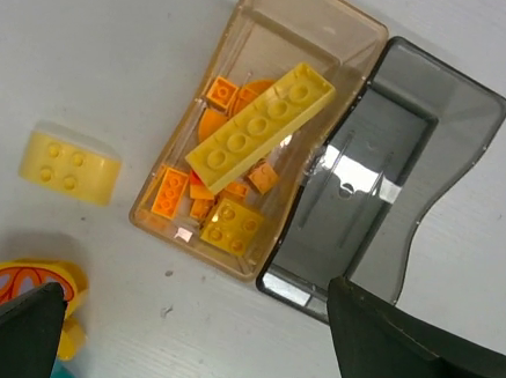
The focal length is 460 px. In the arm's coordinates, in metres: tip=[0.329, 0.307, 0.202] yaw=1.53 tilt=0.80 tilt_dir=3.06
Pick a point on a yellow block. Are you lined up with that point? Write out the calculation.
Yellow block: pixel (78, 170)
Spot straight below the gripper: (193, 243)
Gap right in the image ≈ -0.073 m
Gap up in the image ≈ 0.049 m
Image right, in the arm's axes = (cos(yaw), sin(yaw)) = (cos(1.53), sin(1.53)) = (0.041, 0.999)
Image up, in the arm's axes = (-sin(yaw), cos(yaw)) = (-0.999, 0.041)
Move = gap right × image right + gap up × image up = -0.073 × (0.041, 0.999) + 0.049 × (-0.999, 0.041) = (-0.052, -0.071) m
Goal = tip + move = (0.329, 0.307) + (-0.052, -0.071) = (0.277, 0.236) m
Length of the move = √((-0.052)² + (-0.071)²) = 0.088 m
Lined up (within 0.02 m)? 0.088 ≥ 0.02, so no
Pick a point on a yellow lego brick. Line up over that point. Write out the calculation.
Yellow lego brick: pixel (302, 91)
Spot straight below the gripper: (193, 243)
Gap right in the image ≈ 0.069 m
Gap up in the image ≈ 0.096 m
Image right, in the arm's axes = (cos(yaw), sin(yaw)) = (cos(1.53), sin(1.53)) = (0.041, 0.999)
Image up, in the arm's axes = (-sin(yaw), cos(yaw)) = (-0.999, 0.041)
Move = gap right × image right + gap up × image up = 0.069 × (0.041, 0.999) + 0.096 × (-0.999, 0.041) = (-0.093, 0.073) m
Goal = tip + move = (0.329, 0.307) + (-0.093, 0.073) = (0.236, 0.380) m
Length of the move = √((-0.093)² + 0.073²) = 0.118 m
Lined up before moving (within 0.02 m)? 0.118 ≥ 0.02, so no
